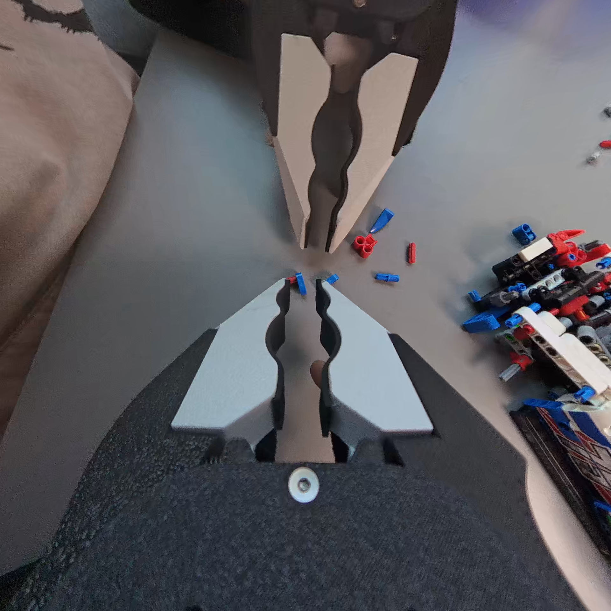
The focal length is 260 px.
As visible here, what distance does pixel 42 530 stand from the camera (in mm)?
130

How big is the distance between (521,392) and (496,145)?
0.20 m

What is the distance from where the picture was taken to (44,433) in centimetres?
14.0

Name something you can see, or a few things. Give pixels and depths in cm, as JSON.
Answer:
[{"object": "red connector", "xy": [363, 245], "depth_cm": 17.9}, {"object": "model", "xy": [549, 297], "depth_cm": 16.2}, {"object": "red pin", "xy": [411, 252], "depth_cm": 18.6}, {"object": "beige cushion", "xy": [49, 165], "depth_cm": 14.5}, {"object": "blue pin", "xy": [387, 277], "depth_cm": 17.9}]

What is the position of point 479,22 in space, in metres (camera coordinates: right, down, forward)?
(0.174, -0.283, 0.256)

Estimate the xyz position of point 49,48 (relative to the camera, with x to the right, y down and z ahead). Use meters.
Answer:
(-0.141, -0.142, 0.142)

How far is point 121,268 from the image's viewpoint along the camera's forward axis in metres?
0.17

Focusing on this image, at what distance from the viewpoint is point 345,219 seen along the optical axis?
0.15 meters

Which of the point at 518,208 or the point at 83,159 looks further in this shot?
the point at 518,208

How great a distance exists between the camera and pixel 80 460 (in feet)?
0.46

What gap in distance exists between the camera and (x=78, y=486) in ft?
0.44

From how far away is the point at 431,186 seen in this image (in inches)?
8.13

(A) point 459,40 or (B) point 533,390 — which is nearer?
(B) point 533,390

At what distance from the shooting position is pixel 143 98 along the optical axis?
0.20 m

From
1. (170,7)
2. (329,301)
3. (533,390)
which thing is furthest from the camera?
(170,7)

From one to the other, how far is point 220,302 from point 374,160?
0.12 metres

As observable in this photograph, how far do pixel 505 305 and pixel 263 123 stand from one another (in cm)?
22.6

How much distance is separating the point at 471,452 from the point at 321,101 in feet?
0.51
